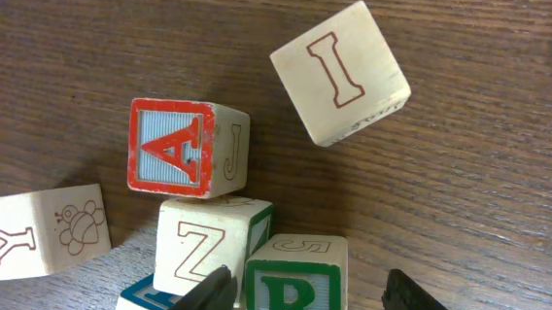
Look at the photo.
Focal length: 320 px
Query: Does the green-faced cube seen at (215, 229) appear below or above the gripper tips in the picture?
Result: above
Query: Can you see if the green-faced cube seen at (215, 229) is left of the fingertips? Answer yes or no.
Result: yes
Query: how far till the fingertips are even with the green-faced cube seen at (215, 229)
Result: roughly 0.9 cm
